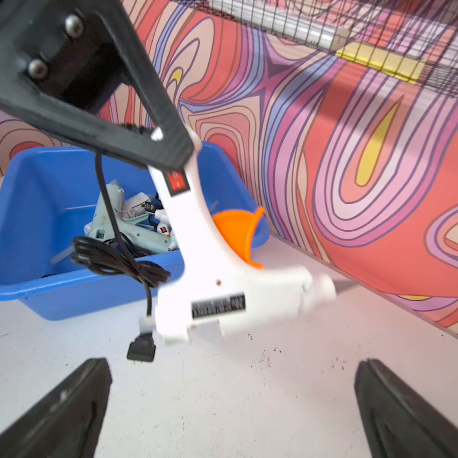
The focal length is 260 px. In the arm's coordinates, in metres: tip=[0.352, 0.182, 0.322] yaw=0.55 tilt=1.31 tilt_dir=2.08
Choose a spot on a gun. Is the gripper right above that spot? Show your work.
Gun: pixel (231, 296)
Going straight down, the gripper lands: below the picture
Offset right in the picture ≈ -0.002 m
Offset up in the picture ≈ 0.041 m
Picture right, in the arm's axes = (cos(yaw), sin(yaw)) = (cos(0.55), sin(0.55)) = (0.853, 0.523)
Picture up, in the arm's axes = (-sin(yaw), cos(yaw)) = (-0.523, 0.853)
Move = offset right · picture right + offset up · picture up = -0.002 · (0.853, 0.523) + 0.041 · (-0.523, 0.853) = (-0.023, 0.034) m
New position = tip + move = (0.352, 0.182) + (-0.023, 0.034) = (0.329, 0.216) m
Length of the move = √((-0.023)² + 0.034²) = 0.041 m
Lined up (within 0.02 m)? 0.041 ≥ 0.02, so no
